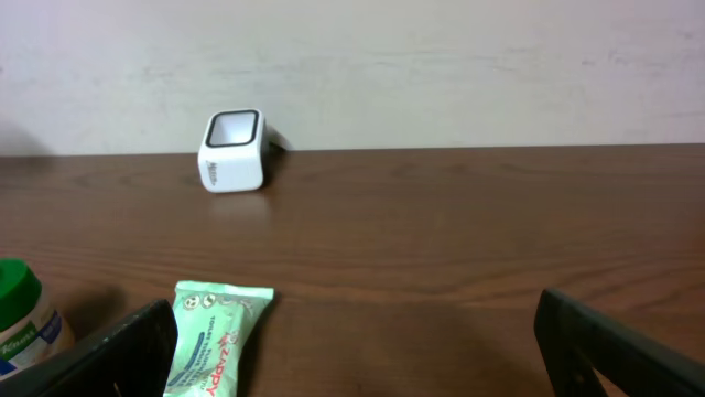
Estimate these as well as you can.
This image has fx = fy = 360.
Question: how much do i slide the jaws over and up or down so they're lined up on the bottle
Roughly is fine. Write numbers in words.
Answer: twenty-three centimetres left, twelve centimetres down

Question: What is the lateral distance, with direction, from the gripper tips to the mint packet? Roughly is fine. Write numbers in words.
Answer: ten centimetres left

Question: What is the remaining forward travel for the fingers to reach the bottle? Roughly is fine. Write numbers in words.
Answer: twelve centimetres

